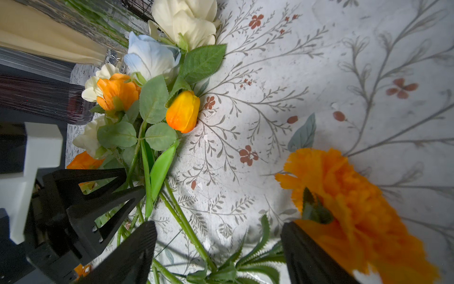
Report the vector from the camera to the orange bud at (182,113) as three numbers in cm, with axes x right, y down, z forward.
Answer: (-4.2, -2.6, 17.5)
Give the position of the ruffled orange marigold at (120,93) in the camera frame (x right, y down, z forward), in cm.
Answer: (-15.7, -6.7, 25.2)
